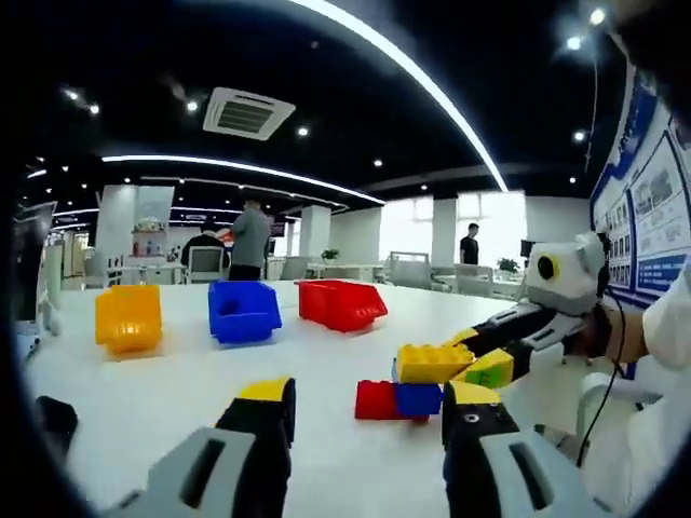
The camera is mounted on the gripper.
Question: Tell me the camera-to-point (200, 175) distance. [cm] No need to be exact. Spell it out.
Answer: three hundred sixty-two centimetres

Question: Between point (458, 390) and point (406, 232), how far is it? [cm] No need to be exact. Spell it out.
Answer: five hundred forty-seven centimetres

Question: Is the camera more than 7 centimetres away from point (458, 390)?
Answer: yep

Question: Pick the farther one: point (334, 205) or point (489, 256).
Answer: point (334, 205)

